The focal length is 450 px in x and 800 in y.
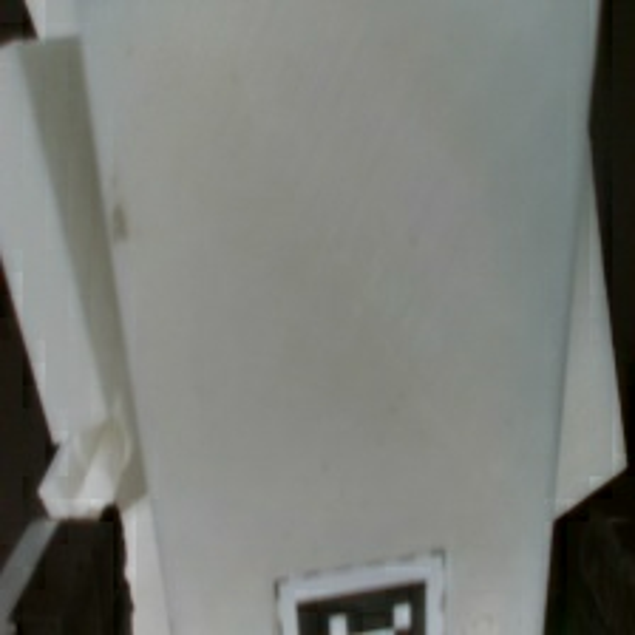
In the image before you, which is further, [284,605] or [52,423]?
[52,423]

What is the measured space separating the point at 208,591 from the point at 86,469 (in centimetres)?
5.0

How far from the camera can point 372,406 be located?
0.192ft

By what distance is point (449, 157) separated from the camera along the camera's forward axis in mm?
52

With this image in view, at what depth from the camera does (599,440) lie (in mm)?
102

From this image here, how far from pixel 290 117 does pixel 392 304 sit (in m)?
0.018

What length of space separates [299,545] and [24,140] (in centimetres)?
6.6

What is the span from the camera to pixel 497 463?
2.44 inches

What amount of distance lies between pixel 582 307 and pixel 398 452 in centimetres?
5.7

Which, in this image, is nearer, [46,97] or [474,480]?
[474,480]

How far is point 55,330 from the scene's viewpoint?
0.090 metres

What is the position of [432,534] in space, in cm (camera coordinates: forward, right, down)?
(6.4, 1.6, 1.8)

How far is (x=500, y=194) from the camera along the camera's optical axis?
53mm

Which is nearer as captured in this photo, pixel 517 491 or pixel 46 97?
pixel 517 491

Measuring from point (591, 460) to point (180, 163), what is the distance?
99mm

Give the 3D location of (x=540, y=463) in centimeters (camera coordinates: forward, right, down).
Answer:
(6.2, 3.0, 1.2)

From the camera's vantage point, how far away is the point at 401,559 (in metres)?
0.064

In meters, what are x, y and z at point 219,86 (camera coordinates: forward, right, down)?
(0.048, -0.011, -0.014)

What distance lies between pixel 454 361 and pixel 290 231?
0.92 inches

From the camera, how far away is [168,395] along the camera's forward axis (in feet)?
0.183

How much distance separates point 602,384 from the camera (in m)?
0.100
